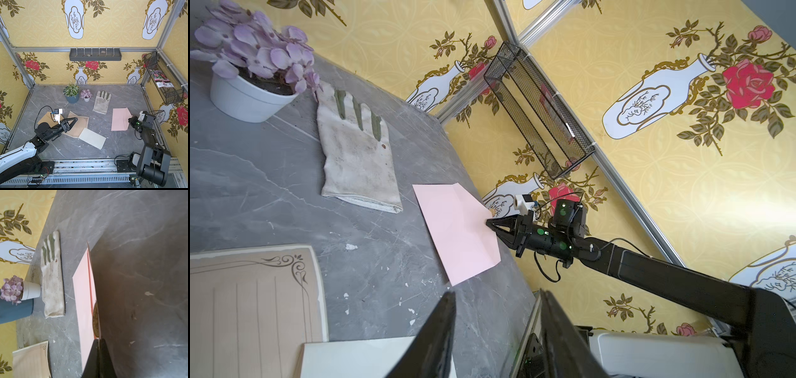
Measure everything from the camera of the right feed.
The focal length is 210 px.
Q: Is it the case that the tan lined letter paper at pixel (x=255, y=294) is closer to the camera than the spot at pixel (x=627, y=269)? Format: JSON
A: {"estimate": true}
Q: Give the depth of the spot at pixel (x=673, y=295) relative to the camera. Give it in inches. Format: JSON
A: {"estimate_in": 13.2}
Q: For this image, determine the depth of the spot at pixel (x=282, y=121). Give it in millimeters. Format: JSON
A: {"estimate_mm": 299}
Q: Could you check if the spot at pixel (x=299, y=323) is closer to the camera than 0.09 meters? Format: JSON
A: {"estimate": false}
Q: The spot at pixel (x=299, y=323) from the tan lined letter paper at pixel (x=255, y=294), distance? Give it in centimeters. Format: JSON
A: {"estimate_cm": 4.4}
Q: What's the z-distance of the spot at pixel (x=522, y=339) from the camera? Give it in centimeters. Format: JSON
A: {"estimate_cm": 48.9}
